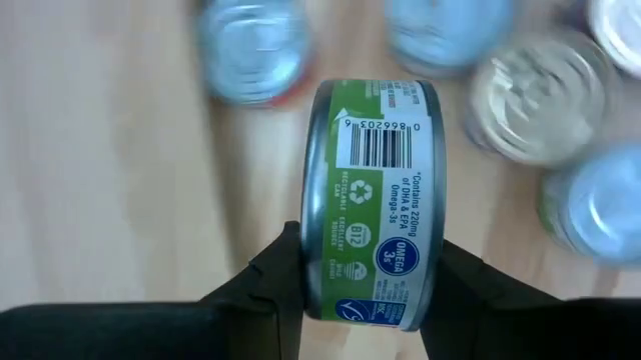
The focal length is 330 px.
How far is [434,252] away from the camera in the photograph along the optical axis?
7.7cm

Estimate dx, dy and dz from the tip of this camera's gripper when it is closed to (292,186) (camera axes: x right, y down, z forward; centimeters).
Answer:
(-3.5, -1.6, 16.0)

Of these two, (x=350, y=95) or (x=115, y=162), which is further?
(x=115, y=162)

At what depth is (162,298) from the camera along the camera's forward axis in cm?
24.2

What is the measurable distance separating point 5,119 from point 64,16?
0.296ft

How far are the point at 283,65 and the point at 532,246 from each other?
237mm

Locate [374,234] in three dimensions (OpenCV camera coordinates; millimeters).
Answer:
(12, 12, 75)

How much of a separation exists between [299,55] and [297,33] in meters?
0.015

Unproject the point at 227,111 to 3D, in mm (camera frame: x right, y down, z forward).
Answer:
(-79, -59, 268)

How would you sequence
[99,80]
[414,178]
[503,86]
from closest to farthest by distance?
[414,178] → [503,86] → [99,80]

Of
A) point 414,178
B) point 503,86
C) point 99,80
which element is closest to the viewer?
point 414,178

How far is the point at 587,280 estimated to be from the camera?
0.254 meters

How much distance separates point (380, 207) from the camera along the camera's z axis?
0.074 metres

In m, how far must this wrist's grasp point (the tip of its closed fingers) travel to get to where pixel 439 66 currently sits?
0.167

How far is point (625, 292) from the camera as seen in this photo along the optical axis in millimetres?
253

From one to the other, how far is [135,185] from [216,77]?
98 millimetres

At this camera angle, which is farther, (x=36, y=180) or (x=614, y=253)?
(x=36, y=180)

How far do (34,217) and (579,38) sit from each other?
1.321 ft

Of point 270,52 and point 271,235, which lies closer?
point 270,52

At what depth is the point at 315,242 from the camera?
0.254 ft

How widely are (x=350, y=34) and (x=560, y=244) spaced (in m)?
0.234

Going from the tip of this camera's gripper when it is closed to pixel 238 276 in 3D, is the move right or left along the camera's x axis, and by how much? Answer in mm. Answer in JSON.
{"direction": "left", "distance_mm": 28}

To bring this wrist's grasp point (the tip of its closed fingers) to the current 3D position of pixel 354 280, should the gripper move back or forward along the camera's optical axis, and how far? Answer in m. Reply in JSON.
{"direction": "back", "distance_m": 0.031}

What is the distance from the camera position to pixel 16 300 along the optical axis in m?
0.257

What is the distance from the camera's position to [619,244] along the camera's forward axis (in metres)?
0.216

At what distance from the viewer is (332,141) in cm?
7.8

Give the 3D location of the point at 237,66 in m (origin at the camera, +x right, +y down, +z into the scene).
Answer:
(-0.061, -0.084, 0.232)
